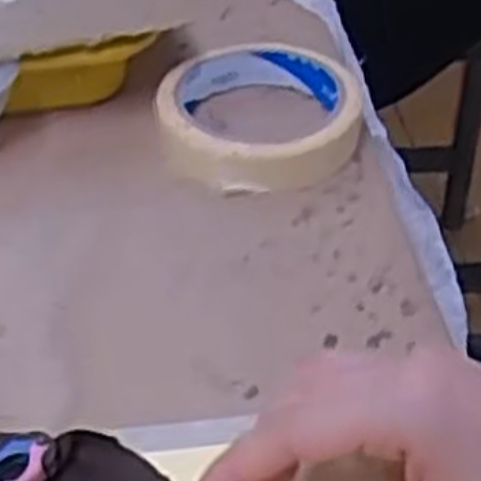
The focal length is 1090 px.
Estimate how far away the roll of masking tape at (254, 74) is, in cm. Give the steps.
Edge pixels: (155, 117), (364, 117)
Physical size ≈ 10.2 cm
Apparent size = 364 - 155 = 209 px
Distance = focal length × physical size / apparent size = 1090 × 10.2 / 209 = 53.2 cm
